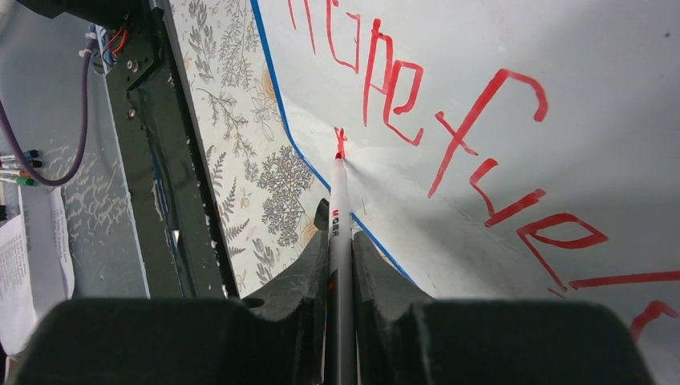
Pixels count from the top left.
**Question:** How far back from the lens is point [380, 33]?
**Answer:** Roughly 10.1 cm.

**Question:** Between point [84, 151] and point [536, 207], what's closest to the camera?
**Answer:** Point [536, 207].

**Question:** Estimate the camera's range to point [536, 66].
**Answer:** Roughly 6.7 cm.

